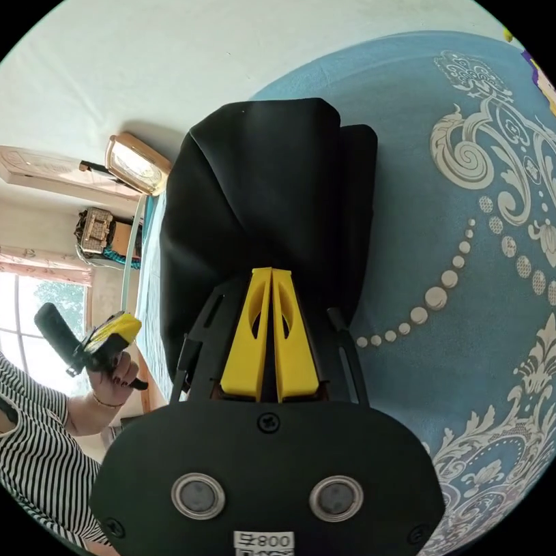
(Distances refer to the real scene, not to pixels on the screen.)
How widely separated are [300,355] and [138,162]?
2.930 ft

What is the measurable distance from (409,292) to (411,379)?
74mm

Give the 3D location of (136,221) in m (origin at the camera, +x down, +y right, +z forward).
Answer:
(-0.297, -0.745, 0.809)

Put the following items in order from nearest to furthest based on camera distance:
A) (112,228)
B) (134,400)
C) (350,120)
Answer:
(350,120)
(112,228)
(134,400)

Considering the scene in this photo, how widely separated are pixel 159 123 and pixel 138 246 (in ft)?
6.144

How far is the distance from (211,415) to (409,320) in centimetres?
15.7

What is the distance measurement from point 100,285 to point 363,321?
3.143 meters

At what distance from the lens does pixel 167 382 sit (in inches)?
18.61

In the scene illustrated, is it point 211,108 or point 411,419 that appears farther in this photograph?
point 211,108

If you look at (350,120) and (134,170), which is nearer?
(350,120)

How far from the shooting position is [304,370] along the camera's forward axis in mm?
65

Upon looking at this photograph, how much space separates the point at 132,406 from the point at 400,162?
4181 mm

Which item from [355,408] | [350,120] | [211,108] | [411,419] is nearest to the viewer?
[355,408]

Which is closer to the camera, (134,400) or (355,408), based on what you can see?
(355,408)

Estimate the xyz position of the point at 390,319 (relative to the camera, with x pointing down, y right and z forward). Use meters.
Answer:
(0.036, 0.097, 0.147)

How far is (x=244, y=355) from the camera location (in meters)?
0.069

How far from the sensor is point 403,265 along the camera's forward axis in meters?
0.144

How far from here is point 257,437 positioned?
4.1 cm

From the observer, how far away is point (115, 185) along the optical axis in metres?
1.068

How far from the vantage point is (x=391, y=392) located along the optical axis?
0.133m

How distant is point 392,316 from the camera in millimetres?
146

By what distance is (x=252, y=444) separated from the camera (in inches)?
1.54

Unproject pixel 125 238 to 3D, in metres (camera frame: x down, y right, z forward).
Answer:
(-0.458, -1.783, 1.768)
